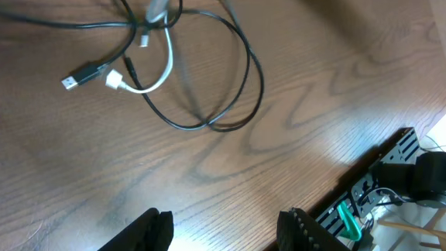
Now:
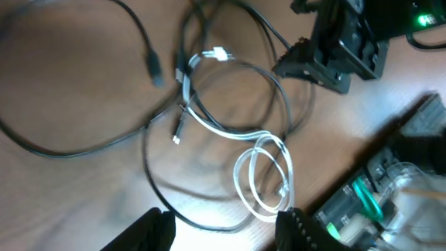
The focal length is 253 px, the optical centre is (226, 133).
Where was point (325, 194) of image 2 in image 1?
[311, 214]
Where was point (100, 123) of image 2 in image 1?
[108, 125]
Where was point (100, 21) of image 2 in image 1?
[119, 32]
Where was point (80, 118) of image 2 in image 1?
[89, 119]
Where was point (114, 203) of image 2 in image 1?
[112, 204]
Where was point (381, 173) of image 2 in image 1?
[363, 198]
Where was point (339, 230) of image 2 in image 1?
hidden
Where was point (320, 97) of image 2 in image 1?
[311, 123]
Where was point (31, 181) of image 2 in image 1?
[35, 174]
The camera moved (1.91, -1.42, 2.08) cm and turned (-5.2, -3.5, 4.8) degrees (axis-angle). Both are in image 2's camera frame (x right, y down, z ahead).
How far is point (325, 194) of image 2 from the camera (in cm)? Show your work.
Same point in image 1: (311, 214)
Lens distortion: small
With the camera's turn undone = (311, 214) rotated by (5.2, 3.5, -4.8) degrees = (332, 183)
Disparity in y = 183 − 194 = -11 px
Pixels from centre = 183 − 133 = 50 px
Depth = (focal length × move down − pixels from centre × move ahead) / disparity = (253 × (-1.42) − 50 × 2.08) / (-11) = (-359.26 − 104) / (-11) = -463.26 / (-11) = 42.1 cm
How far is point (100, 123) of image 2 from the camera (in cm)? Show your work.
Same point in image 1: (108, 125)
Lens distortion: small
With the camera's turn undone = (108, 125) rotated by (5.2, 3.5, -4.8) degrees = (125, 112)
Disparity in x = 125 − 100 = 25 px
Pixels from centre = 125 − 226 = -101 px
Depth = (focal length × move right − pixels from centre × move ahead) / disparity = (253 × 1.91 − (-101) × 2.08) / 25 = (483.23 − (-210.08)) / 25 = 693.31 / 25 = 27.7 cm
